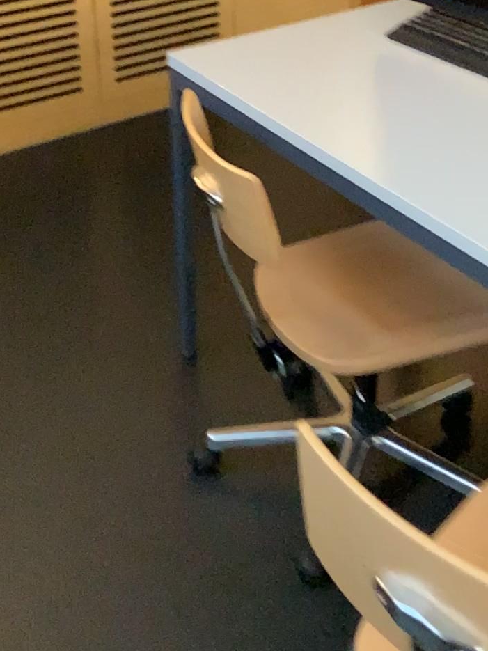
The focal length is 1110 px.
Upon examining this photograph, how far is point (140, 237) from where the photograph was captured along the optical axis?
117 inches

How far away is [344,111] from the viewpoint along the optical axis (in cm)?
188

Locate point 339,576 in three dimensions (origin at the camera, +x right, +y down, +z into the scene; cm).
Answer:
(9, 23, 107)

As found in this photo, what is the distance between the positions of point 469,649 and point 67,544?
122 cm

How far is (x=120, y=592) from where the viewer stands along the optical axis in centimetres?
198

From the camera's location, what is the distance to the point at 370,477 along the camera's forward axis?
1946mm

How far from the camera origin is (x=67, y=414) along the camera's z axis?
2371 millimetres

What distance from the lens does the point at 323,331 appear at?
6.19 ft

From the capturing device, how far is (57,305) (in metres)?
2.71

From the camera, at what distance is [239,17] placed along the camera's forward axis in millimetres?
3712

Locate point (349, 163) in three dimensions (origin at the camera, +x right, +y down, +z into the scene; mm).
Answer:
(168, -255, 1741)

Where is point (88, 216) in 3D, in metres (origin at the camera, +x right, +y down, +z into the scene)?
(-0.43, -0.30, 3.06)

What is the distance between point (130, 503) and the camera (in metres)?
2.15
